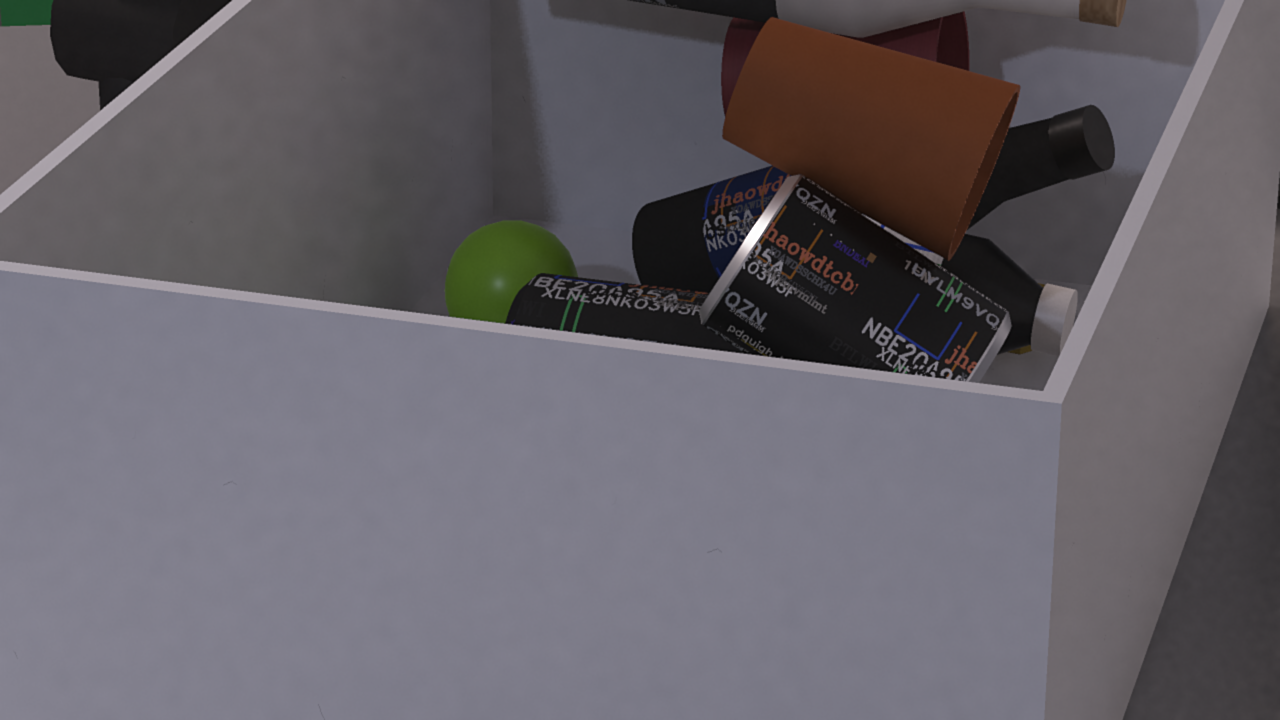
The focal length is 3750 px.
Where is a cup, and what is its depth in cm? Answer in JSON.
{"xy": [873, 127], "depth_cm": 151.9}
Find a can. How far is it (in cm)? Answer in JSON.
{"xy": [849, 295], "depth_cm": 150.4}
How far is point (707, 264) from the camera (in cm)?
173.7
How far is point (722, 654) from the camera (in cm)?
127.2
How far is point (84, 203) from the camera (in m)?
1.410
